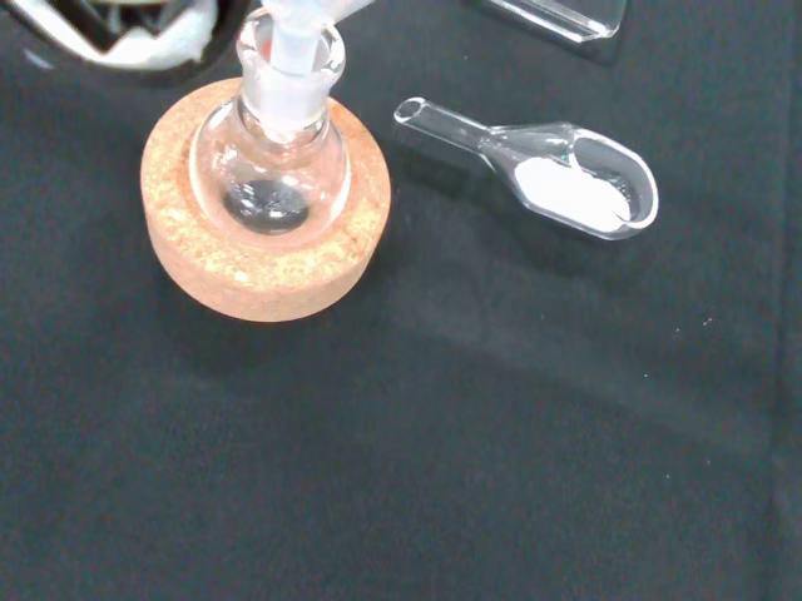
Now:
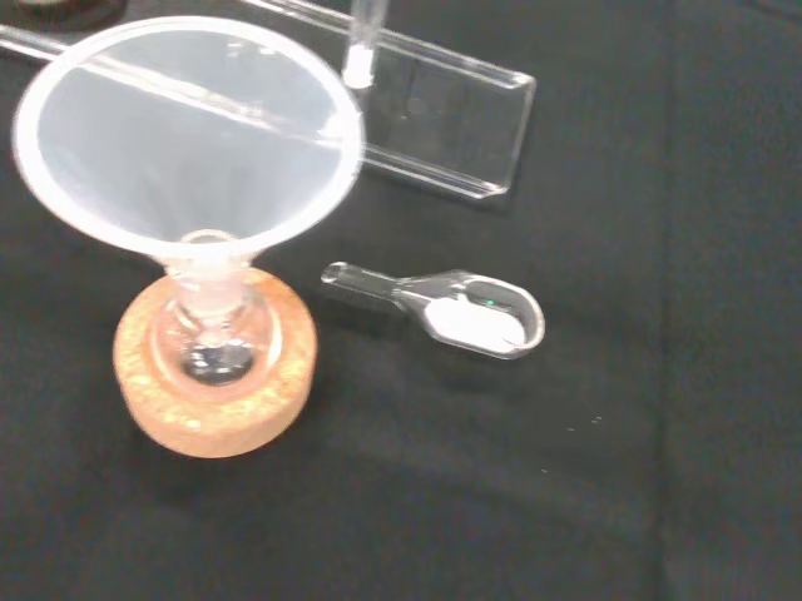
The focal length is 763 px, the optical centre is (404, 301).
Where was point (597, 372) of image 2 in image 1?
[709, 264]
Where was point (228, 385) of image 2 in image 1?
[281, 234]
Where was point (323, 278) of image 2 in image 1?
[397, 116]
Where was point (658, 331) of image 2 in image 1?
[781, 223]
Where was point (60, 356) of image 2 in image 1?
[68, 178]
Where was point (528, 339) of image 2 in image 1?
[637, 218]
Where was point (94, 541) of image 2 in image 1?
[108, 408]
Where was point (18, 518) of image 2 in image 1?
[12, 373]
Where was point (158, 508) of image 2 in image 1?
[188, 376]
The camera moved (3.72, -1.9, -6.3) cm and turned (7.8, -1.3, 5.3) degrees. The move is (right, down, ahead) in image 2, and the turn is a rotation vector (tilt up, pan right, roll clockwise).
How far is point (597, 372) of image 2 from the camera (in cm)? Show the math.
In image 1: (709, 264)
Lens distortion: small
With the camera's turn undone = (709, 264) rotated by (-7.8, 1.3, -5.3) degrees = (729, 339)
Parallax in x = 729 - 597 = 132 px
Pixels from centre = 729 - 404 = 325 px
Depth = (focal length · move right - pixels from centre · move ahead) / parallax = (763 · 3.72 - 325 · (-6.3)) / 132 = (2838.36 - (-2047.5)) / 132 = 4885.86 / 132 = 37.0 cm
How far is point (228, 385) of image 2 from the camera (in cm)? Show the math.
In image 1: (281, 234)
Lens distortion: small
With the camera's turn undone = (281, 234) rotated by (-7.8, 1.3, -5.3) degrees = (298, 349)
Parallax in x = 298 - 228 = 70 px
Pixels from centre = 298 - 404 = -106 px
Depth = (focal length · move right - pixels from centre · move ahead) / parallax = (763 · 3.72 - (-106) · (-6.3)) / 70 = (2838.36 - 667.8) / 70 = 2170.56 / 70 = 31.0 cm
